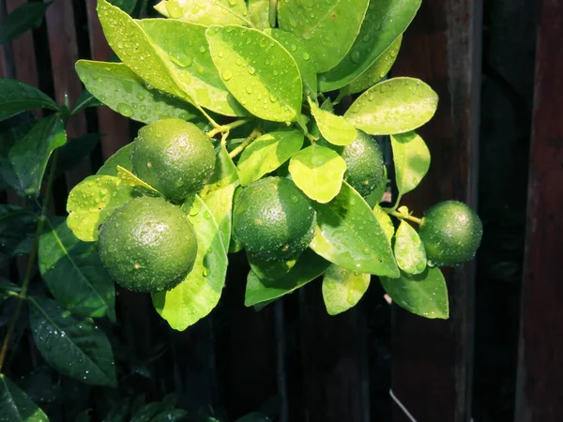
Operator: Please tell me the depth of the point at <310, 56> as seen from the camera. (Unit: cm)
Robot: 36 cm
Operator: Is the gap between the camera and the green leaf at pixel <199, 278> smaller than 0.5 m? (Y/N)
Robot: Y
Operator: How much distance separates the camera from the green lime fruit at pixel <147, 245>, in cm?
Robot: 33 cm
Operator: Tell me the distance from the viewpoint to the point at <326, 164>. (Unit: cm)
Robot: 33 cm
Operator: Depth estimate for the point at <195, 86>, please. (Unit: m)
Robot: 0.36 m
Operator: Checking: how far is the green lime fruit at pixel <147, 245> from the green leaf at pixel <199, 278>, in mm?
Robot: 28 mm
